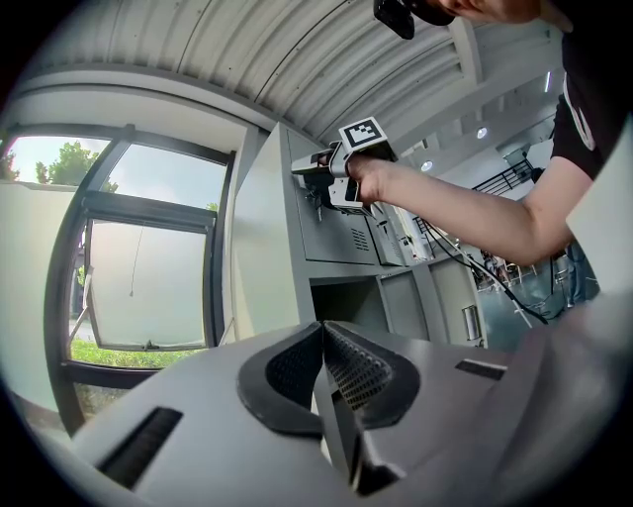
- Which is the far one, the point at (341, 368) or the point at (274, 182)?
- the point at (274, 182)
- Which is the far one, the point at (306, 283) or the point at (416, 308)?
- the point at (416, 308)
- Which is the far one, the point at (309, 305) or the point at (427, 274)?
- the point at (427, 274)
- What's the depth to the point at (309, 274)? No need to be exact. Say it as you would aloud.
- twenty-four centimetres
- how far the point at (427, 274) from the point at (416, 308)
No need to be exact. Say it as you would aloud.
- nine centimetres
